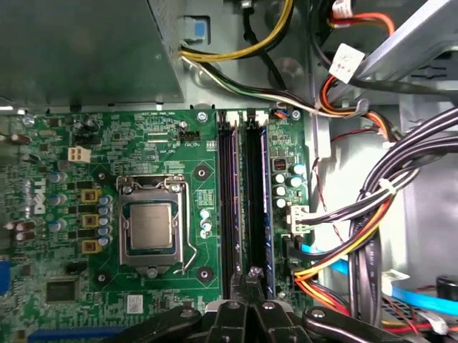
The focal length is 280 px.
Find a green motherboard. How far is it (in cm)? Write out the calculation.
Position in the image: (89, 178)
Edge pixels: (108, 112), (112, 326)
Size in pixels = √((112 - 108)² + (326 - 112)²) = 214 px
True size ≈ 16.0 cm
Distance = focal length · true size / size in pixels = 280 · 16.0 / 214 = 20.9 cm
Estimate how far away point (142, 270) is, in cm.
20.6
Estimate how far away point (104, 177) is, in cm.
21.3
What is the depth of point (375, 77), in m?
0.16
